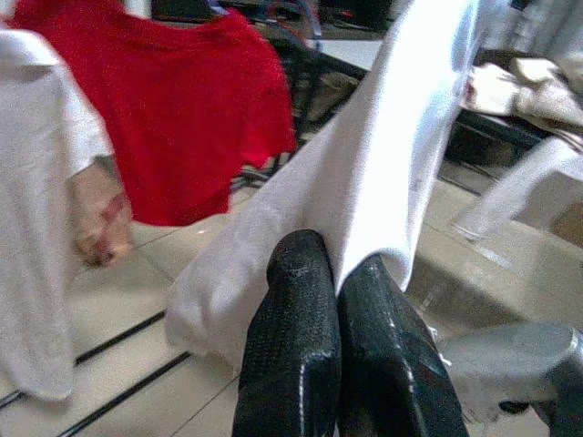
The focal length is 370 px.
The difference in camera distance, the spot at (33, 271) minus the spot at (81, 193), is seventy-four millimetres.
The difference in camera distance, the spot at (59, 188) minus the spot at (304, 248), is three hundred sixty-one millimetres.
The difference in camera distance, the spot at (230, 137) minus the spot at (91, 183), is one hundred eighty-six millimetres.
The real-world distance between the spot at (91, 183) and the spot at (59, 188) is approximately forty-two millimetres.
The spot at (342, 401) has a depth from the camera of sixty-three millimetres.
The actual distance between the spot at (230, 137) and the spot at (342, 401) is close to five hundred eighty-seven millimetres.
